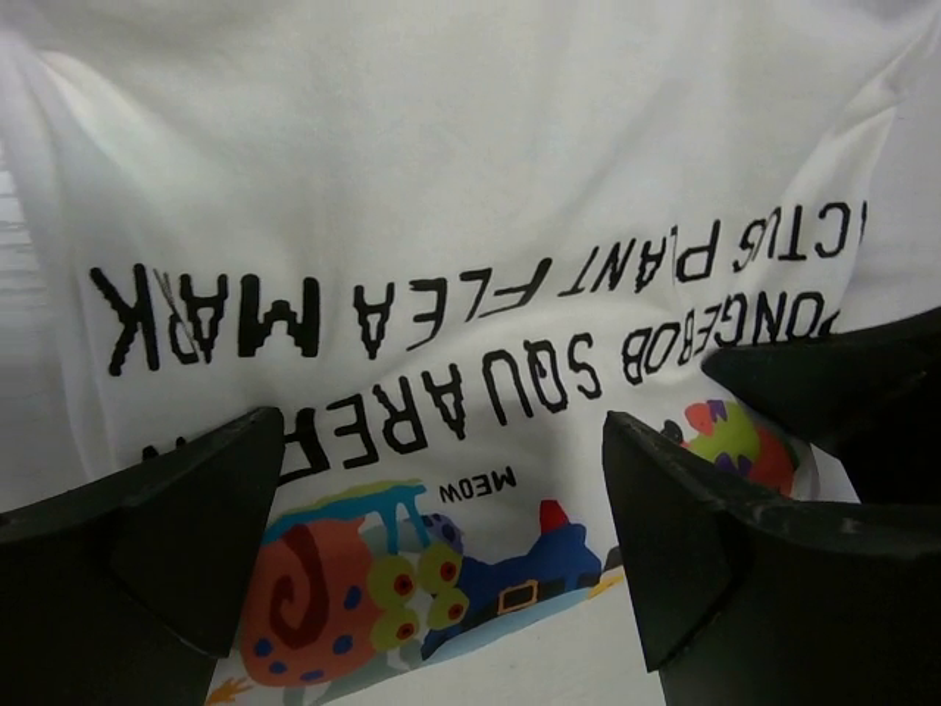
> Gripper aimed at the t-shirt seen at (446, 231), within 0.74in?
No.
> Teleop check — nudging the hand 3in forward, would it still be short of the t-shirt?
No.
